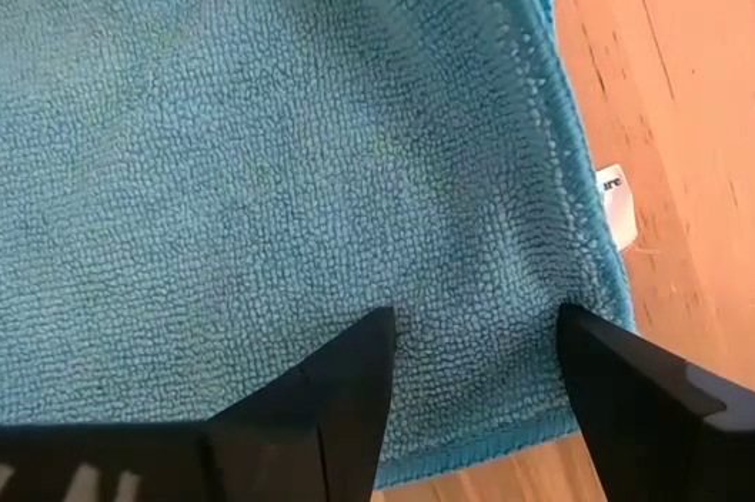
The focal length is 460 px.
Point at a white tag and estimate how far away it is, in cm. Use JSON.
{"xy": [617, 203], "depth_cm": 10.8}
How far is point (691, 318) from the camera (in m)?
0.107
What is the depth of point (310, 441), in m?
0.055
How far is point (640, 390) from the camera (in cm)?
7.1
